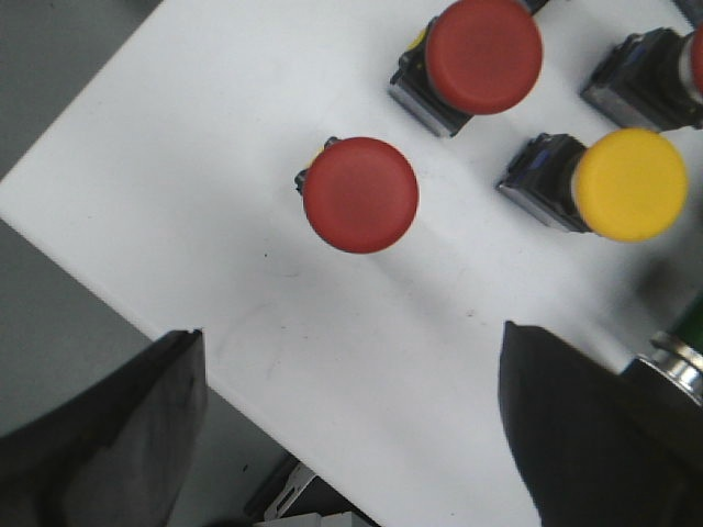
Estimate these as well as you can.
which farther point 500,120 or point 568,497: Point 500,120.
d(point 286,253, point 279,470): 36.0 in.
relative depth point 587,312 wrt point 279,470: -30.8 in.
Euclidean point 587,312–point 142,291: 8.2 in.
